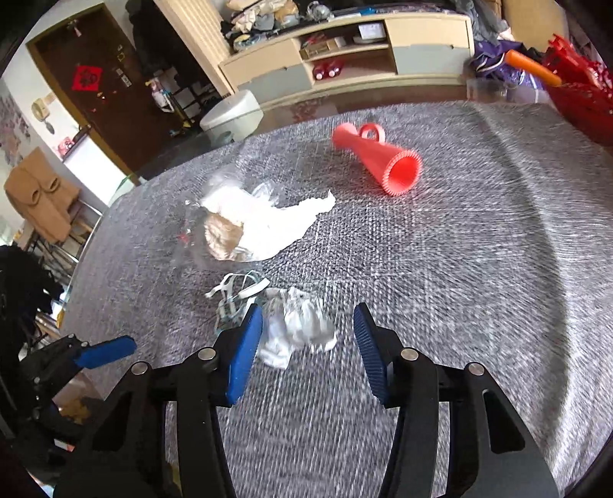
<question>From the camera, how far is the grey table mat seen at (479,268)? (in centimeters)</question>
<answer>12.1 centimeters</answer>
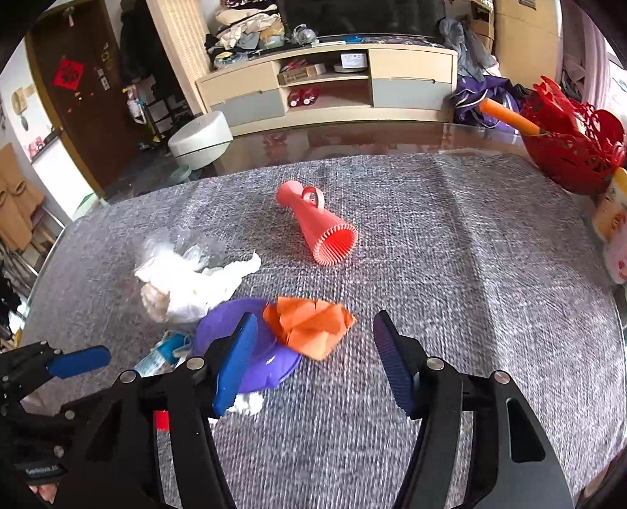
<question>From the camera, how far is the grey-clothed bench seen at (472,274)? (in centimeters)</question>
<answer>16.2 centimeters</answer>
